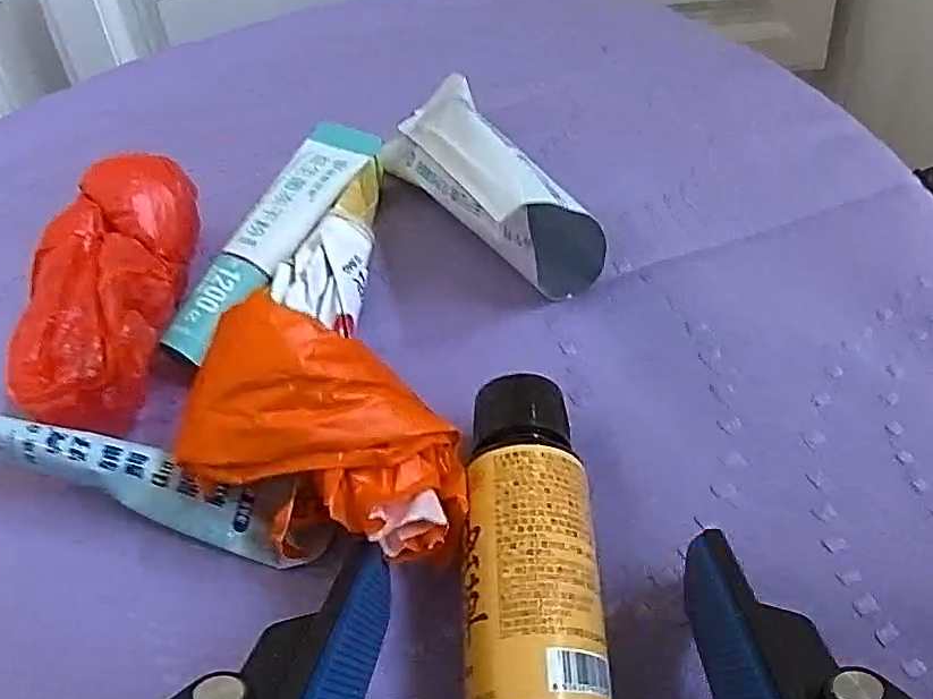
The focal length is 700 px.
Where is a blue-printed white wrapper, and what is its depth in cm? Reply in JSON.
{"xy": [129, 484], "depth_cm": 12.7}
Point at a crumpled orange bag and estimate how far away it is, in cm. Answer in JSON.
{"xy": [322, 427], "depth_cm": 11.3}
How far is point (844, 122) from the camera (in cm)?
22.7
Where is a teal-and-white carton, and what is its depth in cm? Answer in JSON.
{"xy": [277, 240], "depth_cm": 17.2}
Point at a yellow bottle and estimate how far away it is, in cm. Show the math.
Pixel: (531, 574)
Edges: (460, 572), (597, 558)
Span in the image = sqrt((597 - 460)**2 + (572 - 558)**2) = 138 px
Real span ~ 2.3 cm
Distance from the camera = focal length * real span / span in the image = 700 * 2.3 / 138 = 11.7 cm
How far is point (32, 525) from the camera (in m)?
0.138
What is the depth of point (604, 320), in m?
0.170
